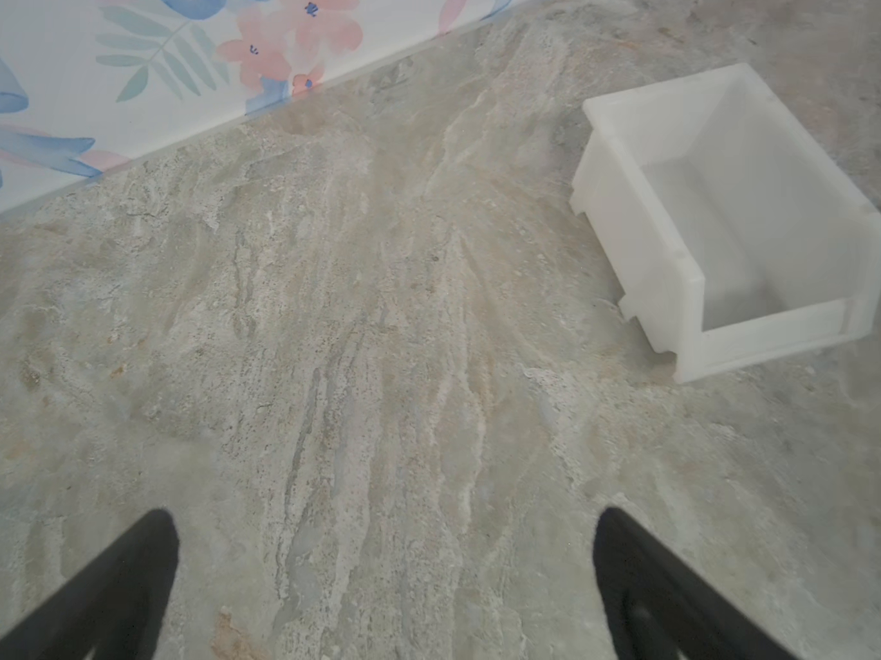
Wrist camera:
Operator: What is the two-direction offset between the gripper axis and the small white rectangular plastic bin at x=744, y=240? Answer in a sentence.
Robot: The gripper should go 26.5 centimeters to the right and 3.5 centimeters down.
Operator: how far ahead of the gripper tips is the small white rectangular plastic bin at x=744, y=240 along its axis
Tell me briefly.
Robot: 23.5 centimeters more.
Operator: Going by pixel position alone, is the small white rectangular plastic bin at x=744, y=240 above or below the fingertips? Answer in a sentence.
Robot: The small white rectangular plastic bin at x=744, y=240 appears above the fingertips in the picture.
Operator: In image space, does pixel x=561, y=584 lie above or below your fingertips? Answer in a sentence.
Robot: In the image, pixel x=561, y=584 is below the fingertips.
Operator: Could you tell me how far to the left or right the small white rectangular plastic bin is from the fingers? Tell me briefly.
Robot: About 26.5 centimeters to the right.
